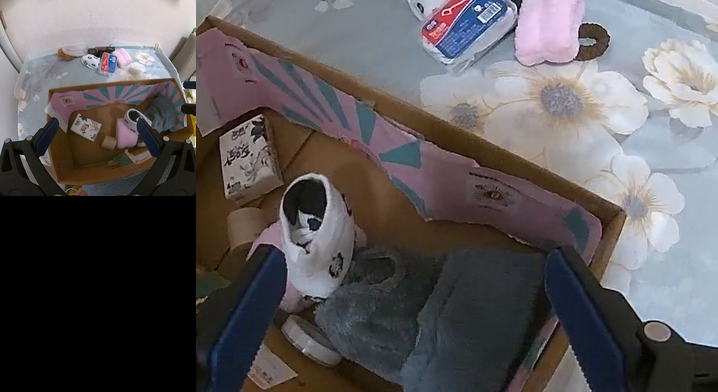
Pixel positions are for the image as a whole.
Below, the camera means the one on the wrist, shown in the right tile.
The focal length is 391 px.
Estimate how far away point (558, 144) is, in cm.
25.7
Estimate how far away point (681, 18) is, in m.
0.275
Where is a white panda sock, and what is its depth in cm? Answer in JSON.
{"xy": [318, 239], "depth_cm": 19.1}
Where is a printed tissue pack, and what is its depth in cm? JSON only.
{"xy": [251, 160], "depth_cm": 27.5}
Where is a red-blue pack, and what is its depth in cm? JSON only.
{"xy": [470, 23], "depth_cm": 28.8}
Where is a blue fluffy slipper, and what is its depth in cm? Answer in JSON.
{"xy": [451, 316], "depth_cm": 17.9}
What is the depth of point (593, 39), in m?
0.287
